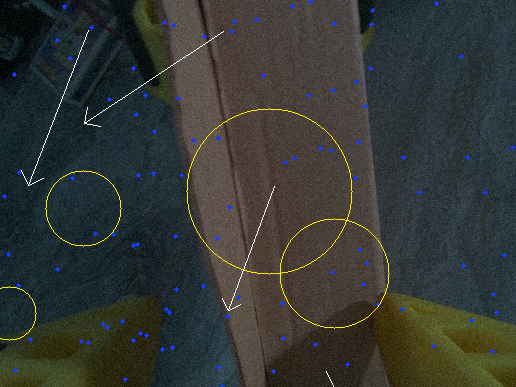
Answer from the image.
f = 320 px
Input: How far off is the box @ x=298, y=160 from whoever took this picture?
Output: 8 centimetres.
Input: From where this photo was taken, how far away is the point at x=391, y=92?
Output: 19 centimetres.
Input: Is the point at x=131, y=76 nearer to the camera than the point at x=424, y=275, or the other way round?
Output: The point at x=424, y=275.
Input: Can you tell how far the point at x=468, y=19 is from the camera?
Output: 18 centimetres.
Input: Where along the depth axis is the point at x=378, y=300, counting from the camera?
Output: 9 centimetres.
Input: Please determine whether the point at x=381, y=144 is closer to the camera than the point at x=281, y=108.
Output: Nope.
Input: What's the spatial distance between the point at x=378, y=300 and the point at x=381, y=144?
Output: 12 centimetres.
